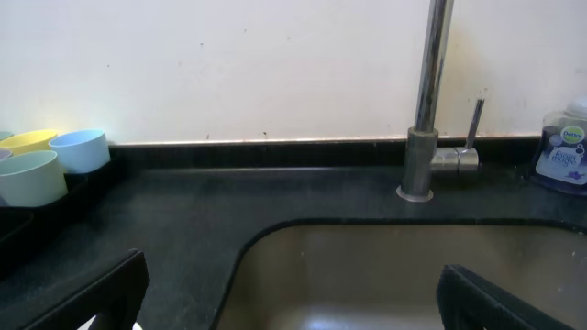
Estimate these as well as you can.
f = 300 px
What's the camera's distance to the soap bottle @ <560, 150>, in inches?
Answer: 15.5 in
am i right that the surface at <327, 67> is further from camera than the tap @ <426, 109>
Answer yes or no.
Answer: yes
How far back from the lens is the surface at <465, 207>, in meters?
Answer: 0.377 m
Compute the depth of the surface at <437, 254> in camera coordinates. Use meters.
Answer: 0.352 m
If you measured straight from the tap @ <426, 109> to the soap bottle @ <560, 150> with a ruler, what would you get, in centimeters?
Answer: 19.7 cm
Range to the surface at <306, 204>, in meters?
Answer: 0.406 m
